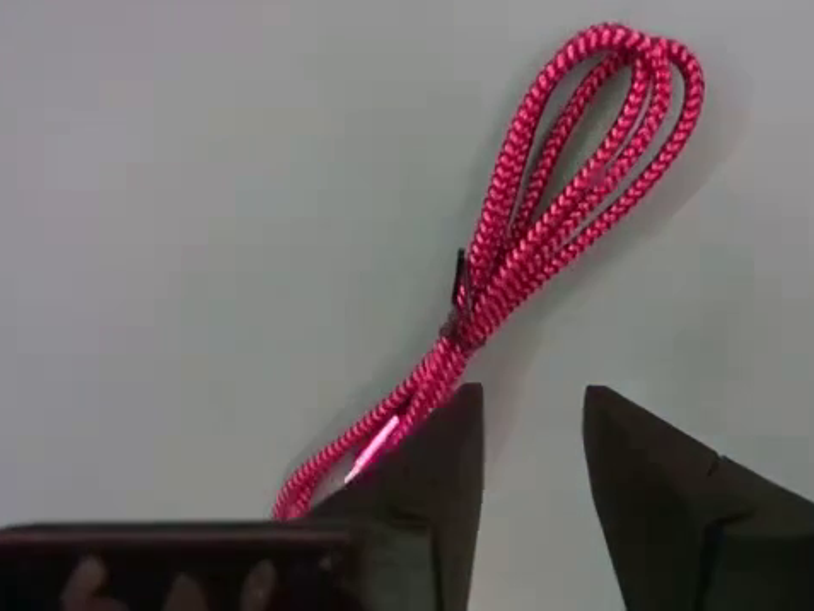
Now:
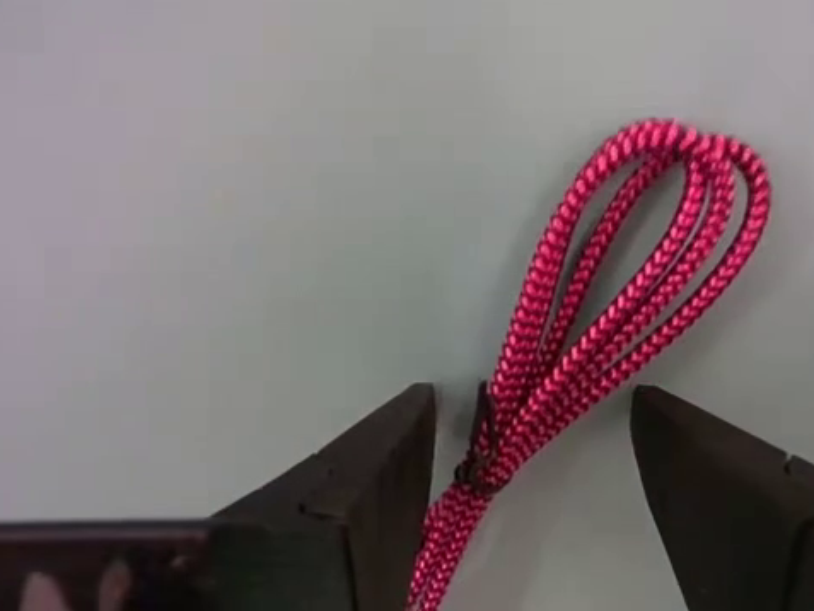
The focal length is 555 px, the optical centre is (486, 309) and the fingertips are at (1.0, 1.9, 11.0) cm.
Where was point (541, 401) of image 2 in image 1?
[510, 268]
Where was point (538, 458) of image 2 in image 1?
[508, 322]
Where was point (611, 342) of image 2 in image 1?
[569, 217]
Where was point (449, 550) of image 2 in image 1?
[436, 400]
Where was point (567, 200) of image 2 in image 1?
[536, 84]
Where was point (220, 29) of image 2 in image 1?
out of view
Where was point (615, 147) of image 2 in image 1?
[571, 47]
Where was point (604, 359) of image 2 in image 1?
[564, 232]
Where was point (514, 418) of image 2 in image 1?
[487, 285]
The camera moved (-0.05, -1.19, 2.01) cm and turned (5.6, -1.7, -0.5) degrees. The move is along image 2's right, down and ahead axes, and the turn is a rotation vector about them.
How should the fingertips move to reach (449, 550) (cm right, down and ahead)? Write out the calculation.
Match in image 1: (436, 400)
Lens distortion: small
Without the rotation = (436, 400) rotated by (-5.6, 1.7, 0.5) degrees = (451, 456)
Disparity in y = 456 − 550 = -94 px
Pixels from centre = 456 − 309 = 147 px
Depth = (focal length × move down − pixels from centre × move ahead) ÷ disparity = (555 × (-1.19) − 147 × 2.01) ÷ (-94) = (-660.45 − 295.47) ÷ (-94) = -955.92 ÷ (-94) = 10.2 cm
Right of the camera = (x − centre x) × depth ÷ focal length = (449 − 486) × 10.2 ÷ 555 = -0.7 cm
Down from the camera = (y − centre y) × depth ÷ focal length = (550 − 309) × 10.2 ÷ 555 = 4.4 cm
From the fingertips = (right, down, depth) − fingertips = (-0.7, 4.4, 10.2) − (1.0, 1.9, 11.0) = (-1.7, 2.5, -0.8) cm
Between the fingers? no
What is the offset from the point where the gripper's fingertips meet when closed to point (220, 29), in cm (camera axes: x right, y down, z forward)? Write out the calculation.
Match in image 1: out of view, so can't triangulate
Depth by eye ≈ 10.3 cm
Right of the camera = (x − centre x) × depth ÷ focal length = (220 − 486) × 10.3 ÷ 555 = -4.9 cm
Down from the camera = (y − centre y) × depth ÷ focal length = (29 − 309) × 10.3 ÷ 555 = -5.2 cm
From the fingertips = (right, down, depth) − fingertips = (-4.9, -5.2, 10.3) − (1.0, 1.9, 11.0) = (-5.9, -7.1, -0.7) cm
Between the fingers? no
